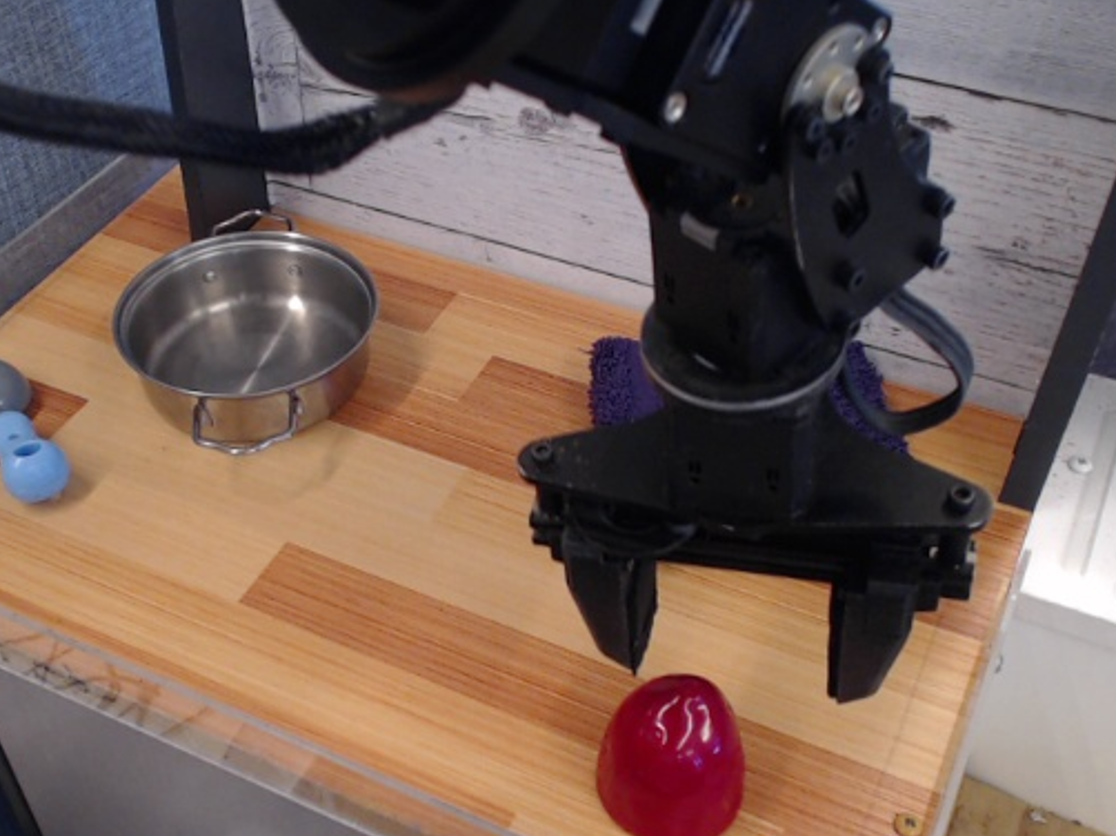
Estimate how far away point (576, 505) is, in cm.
31.8
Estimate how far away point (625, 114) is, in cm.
18.9
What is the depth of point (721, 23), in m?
0.188
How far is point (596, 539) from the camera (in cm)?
31.5
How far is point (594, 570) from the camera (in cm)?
31.8
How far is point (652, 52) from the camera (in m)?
0.194
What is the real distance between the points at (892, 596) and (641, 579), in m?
0.067
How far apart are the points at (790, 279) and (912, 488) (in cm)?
7.4
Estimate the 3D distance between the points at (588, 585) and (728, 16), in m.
0.162
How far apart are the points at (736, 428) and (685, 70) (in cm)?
9.8
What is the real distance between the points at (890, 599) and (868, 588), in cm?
0.5
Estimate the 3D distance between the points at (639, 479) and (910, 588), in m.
0.063
